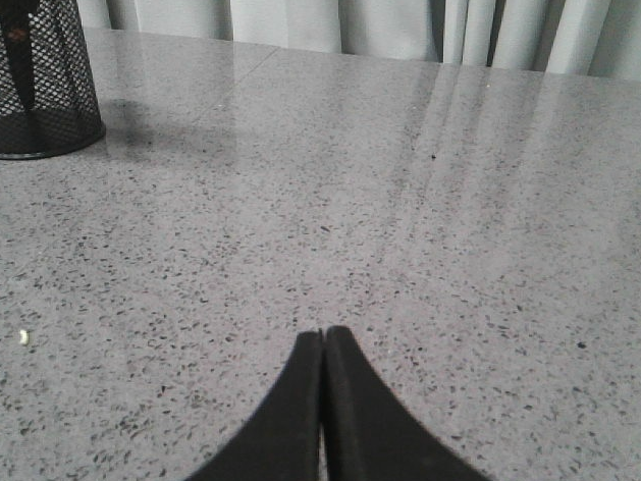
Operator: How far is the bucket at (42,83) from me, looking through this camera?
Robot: 31.6 centimetres.
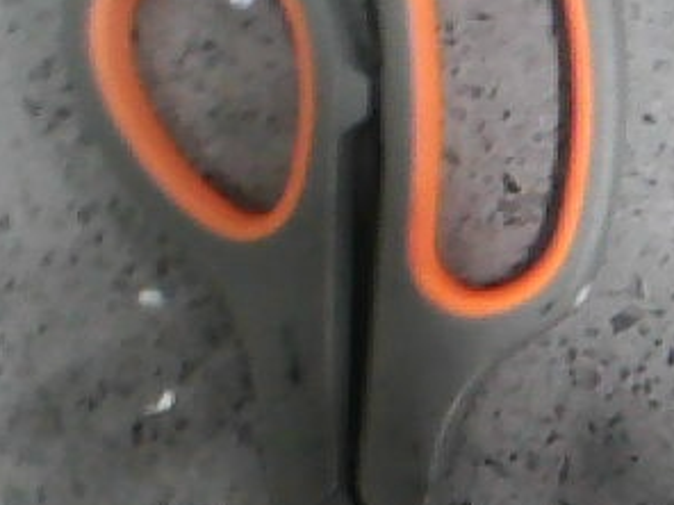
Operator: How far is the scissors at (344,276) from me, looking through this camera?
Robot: 16.3 centimetres.
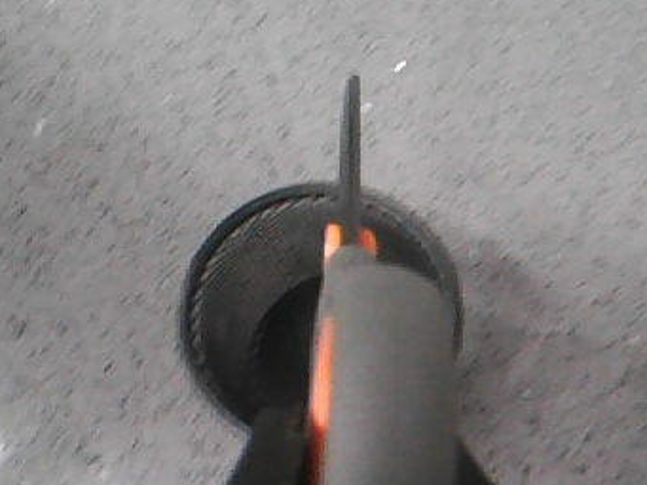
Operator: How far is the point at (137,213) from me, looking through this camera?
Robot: 41.4 centimetres.
